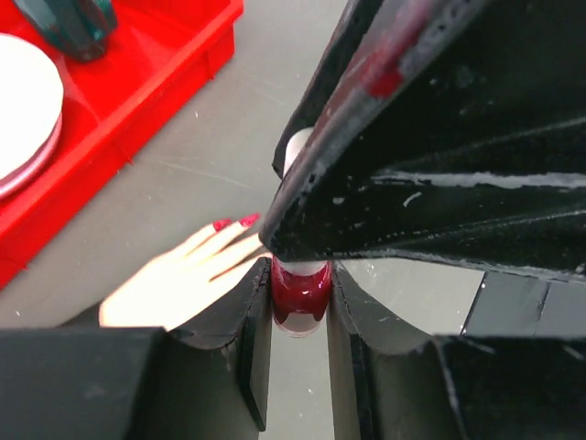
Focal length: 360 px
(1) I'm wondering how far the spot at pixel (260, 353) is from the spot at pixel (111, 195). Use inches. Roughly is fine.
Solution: The vector from the spot at pixel (111, 195) to the spot at pixel (260, 353) has a length of 14 in.
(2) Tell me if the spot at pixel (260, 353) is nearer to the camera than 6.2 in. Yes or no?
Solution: yes
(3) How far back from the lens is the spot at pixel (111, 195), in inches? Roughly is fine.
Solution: The scene depth at the spot at pixel (111, 195) is 15 in.
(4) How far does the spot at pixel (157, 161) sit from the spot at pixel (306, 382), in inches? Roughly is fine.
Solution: The distance separating the spot at pixel (306, 382) and the spot at pixel (157, 161) is roughly 11 in.
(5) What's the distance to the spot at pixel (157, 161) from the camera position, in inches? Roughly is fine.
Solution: The z-distance from the camera to the spot at pixel (157, 161) is 16 in.
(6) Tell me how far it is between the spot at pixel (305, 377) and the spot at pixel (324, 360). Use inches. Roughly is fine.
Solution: The distance from the spot at pixel (305, 377) to the spot at pixel (324, 360) is 1 in.
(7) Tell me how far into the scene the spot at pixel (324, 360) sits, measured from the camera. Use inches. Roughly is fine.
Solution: The estimated depth of the spot at pixel (324, 360) from the camera is 13 in.
